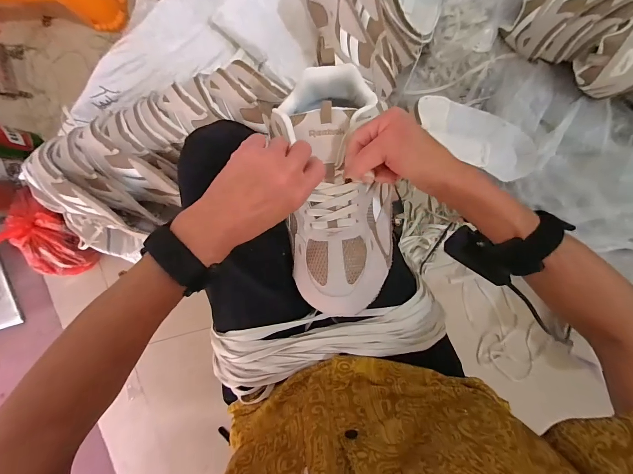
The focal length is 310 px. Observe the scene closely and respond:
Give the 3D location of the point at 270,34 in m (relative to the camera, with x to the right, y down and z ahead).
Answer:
(-0.094, -0.417, 0.631)

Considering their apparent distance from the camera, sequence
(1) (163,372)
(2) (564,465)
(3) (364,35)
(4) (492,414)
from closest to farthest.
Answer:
(2) (564,465), (4) (492,414), (3) (364,35), (1) (163,372)

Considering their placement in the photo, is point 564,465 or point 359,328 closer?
point 564,465

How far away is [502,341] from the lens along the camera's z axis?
0.74 metres

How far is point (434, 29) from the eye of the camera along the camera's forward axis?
2.051 ft

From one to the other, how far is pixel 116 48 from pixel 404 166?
64.0 centimetres

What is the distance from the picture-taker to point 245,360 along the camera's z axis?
363 millimetres

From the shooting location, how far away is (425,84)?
70.0 centimetres

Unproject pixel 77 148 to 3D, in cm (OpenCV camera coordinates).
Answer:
(-38.0, -14.0, 48.8)

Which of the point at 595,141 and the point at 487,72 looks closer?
the point at 595,141

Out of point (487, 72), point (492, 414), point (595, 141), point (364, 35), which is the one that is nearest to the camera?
point (492, 414)

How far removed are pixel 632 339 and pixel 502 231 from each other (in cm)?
12.0

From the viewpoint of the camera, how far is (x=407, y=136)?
258 millimetres

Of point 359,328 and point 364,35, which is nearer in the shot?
point 359,328

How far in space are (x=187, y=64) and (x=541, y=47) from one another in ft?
2.22

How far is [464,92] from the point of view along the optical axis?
666mm

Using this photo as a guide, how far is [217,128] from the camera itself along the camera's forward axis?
34.8 centimetres

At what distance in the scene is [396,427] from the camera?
30.9 cm

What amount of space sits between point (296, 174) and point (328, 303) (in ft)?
0.55

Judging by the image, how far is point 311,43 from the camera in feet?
2.06

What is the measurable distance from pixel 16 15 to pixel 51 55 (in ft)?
0.29

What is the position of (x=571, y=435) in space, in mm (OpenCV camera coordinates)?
(203, 159, 245)

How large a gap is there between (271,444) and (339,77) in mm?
395
